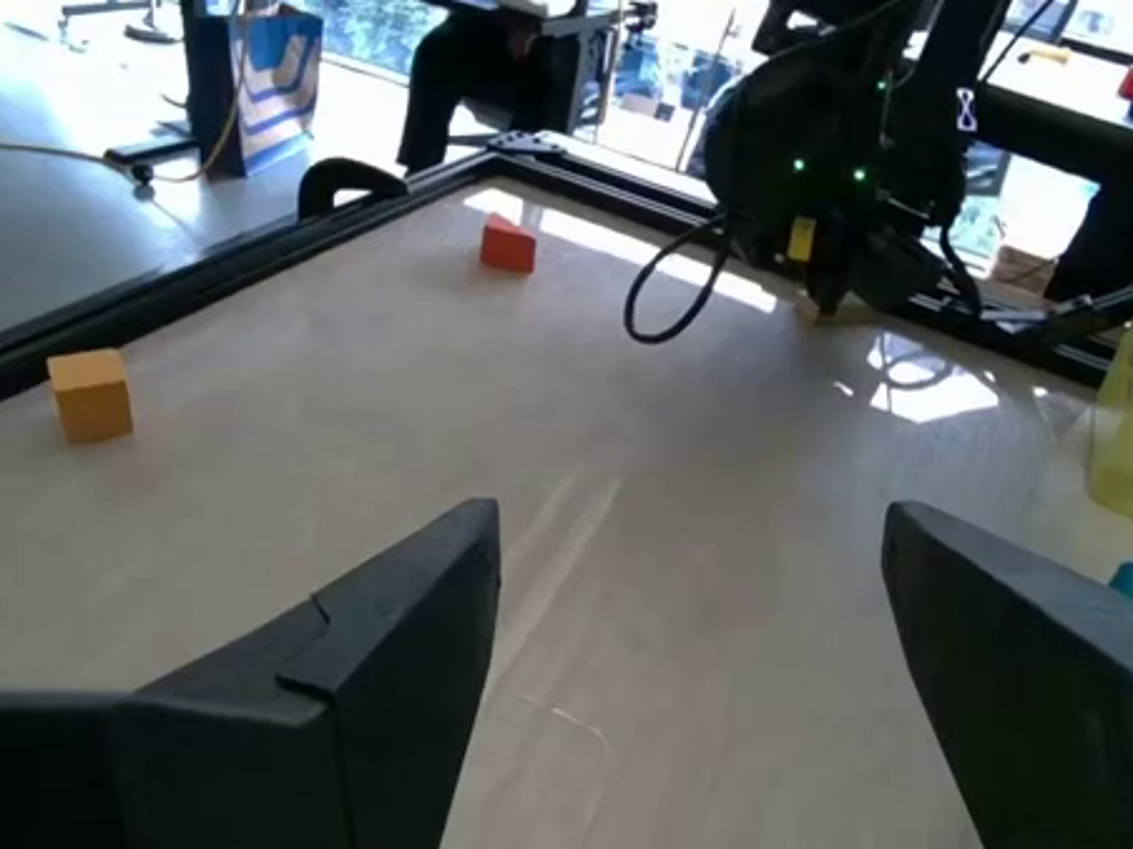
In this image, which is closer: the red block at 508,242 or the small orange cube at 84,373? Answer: small orange cube
